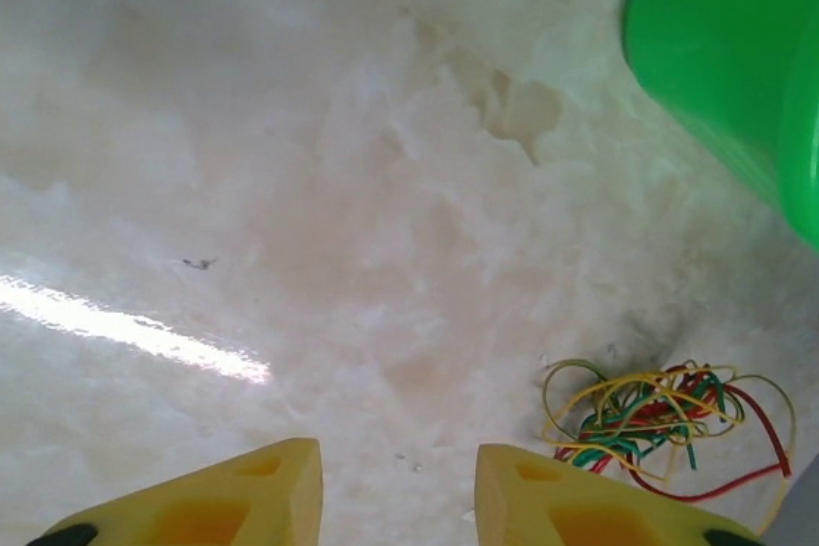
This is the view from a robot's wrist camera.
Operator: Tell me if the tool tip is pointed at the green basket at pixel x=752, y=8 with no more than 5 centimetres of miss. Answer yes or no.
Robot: no
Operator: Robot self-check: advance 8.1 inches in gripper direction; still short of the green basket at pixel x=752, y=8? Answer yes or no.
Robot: no
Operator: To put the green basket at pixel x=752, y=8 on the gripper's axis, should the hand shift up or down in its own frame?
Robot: up
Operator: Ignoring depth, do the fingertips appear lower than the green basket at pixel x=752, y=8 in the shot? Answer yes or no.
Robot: yes
